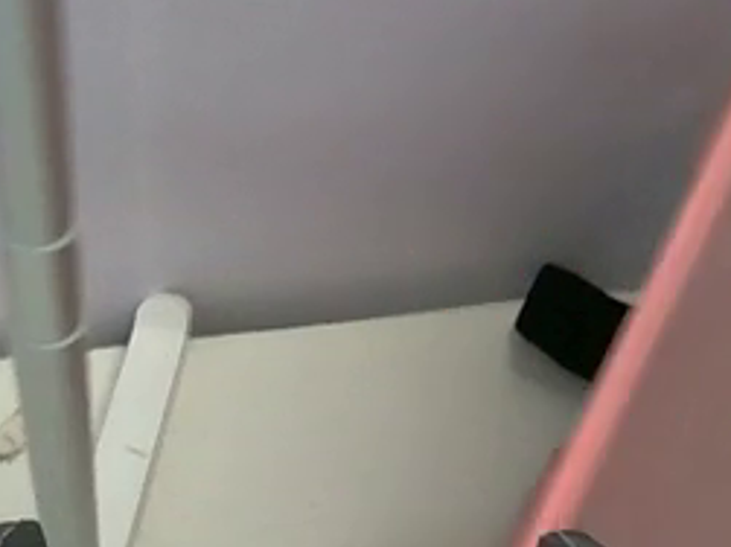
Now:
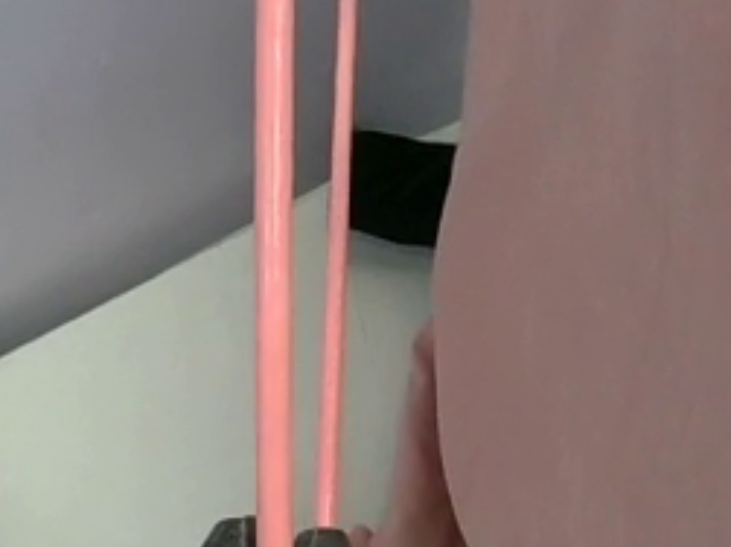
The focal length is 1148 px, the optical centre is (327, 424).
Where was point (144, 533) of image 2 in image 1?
[277, 517]
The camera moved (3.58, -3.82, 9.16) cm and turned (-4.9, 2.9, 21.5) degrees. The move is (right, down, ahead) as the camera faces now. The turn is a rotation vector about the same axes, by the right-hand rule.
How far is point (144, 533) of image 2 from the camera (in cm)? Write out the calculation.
In image 1: (277, 517)
Lens distortion: small
Corrected for the turn = (277, 517) rotated by (4.9, -2.9, -21.5) degrees = (240, 444)
Disparity in x = 240 - 144 = 96 px
Pixels from centre = 240 - 327 = -87 px
Depth = (focal length × move right - pixels from centre × move ahead) / disparity = (1148 × 3.58 - (-87) × 9.16) / 96 = (4109.84 - (-796.92)) / 96 = 4906.76 / 96 = 51.1 cm
